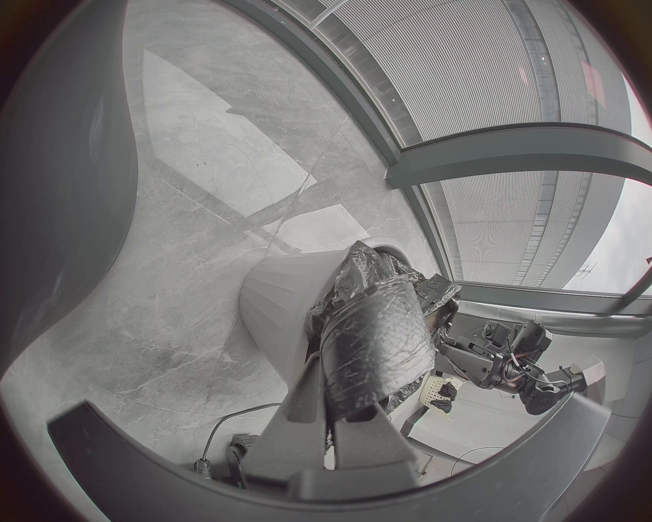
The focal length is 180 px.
> Tell me the distance from the camera to the point at 400,219. Give it in inches. Digits only.
28.2
> Tell me the distance from the camera to the point at 183,145. Give it in inches. Digits only.
8.4
> Tell me the distance from the camera to the point at 215,203. Give it in inches. Digits only.
10.5
> Tell me the distance from the camera to the point at 423,239. Give it in inches. Digits only.
36.1
> Tell me the distance from the camera to the point at 198,245. Give it in inches. Digits only.
9.9
> Tell me the distance from the camera to the point at 237,234. Give it in inches. Digits only.
11.7
> Distance, the point at 198,245 to the point at 183,145 (inches)? Digits only.
7.0
> How far away does the point at 238,370 sit from the point where this was shot (inches)? Digits only.
11.7
